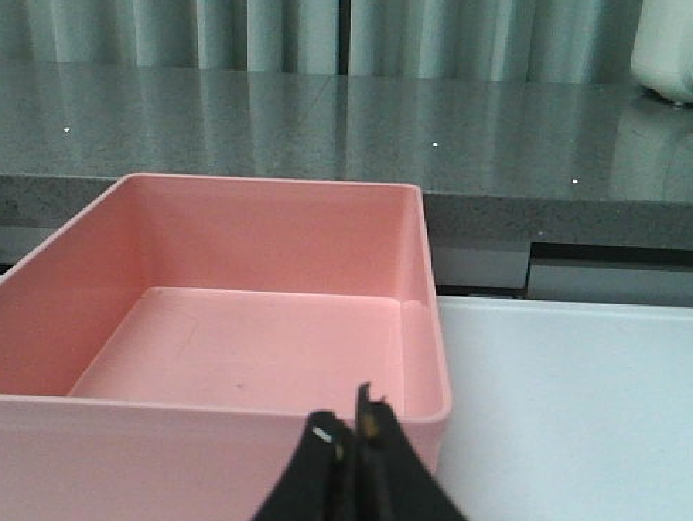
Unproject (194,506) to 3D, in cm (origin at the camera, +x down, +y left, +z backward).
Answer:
(10.7, 6.6, -30.2)

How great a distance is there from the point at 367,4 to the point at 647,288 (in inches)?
28.48

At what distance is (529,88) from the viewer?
1.075 metres

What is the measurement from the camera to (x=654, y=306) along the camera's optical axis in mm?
609

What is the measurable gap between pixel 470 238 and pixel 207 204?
22.2 centimetres

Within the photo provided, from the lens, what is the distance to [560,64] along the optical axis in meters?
1.182

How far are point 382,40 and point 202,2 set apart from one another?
29.8cm

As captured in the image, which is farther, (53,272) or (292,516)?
(53,272)

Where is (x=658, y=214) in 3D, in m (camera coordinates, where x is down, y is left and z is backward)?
(-0.037, -0.252, -0.571)

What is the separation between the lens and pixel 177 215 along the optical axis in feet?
1.885

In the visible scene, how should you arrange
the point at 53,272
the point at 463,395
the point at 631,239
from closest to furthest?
the point at 53,272 → the point at 463,395 → the point at 631,239

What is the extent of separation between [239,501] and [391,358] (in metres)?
0.227

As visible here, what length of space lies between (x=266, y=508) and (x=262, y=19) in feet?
3.813

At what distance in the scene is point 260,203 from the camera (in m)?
0.569

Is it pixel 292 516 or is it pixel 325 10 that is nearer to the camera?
pixel 292 516

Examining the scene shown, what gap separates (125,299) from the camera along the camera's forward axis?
1.795ft

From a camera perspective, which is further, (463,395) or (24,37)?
(24,37)

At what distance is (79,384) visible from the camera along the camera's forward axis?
0.463 meters

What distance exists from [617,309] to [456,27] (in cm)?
70.1

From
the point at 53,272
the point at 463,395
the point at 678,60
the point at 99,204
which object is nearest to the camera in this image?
the point at 53,272

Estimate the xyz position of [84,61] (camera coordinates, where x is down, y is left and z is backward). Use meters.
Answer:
(-0.337, 0.446, -1.192)

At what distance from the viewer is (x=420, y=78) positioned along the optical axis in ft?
3.702

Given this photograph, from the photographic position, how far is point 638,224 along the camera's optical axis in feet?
1.888
